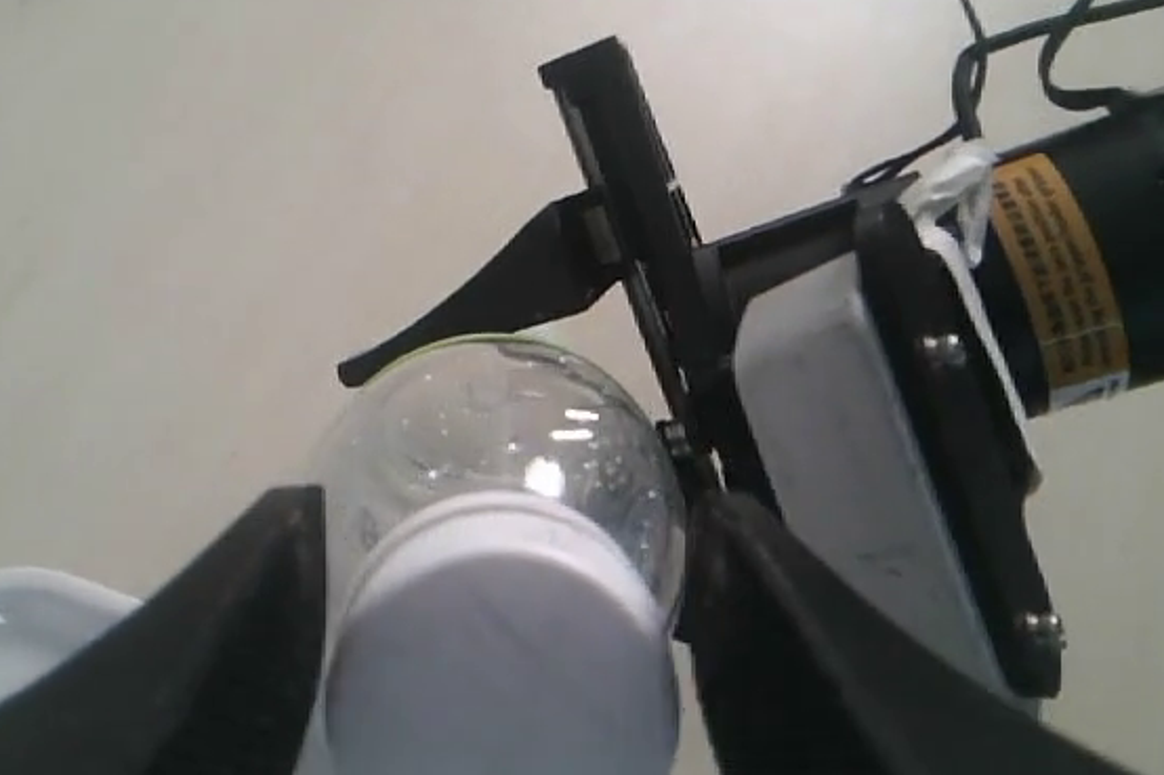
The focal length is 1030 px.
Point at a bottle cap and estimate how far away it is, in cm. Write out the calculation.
Pixel: (503, 689)
Opposite edges: (328, 666), (671, 666)
Apparent size = 671 - 328 = 343 px
Actual size ≈ 3.8 cm
Depth = focal length × actual size / apparent size = 1030 × 3.8 / 343 = 11.4 cm
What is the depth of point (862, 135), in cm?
43.8
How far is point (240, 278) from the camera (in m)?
0.350
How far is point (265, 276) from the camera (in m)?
0.352
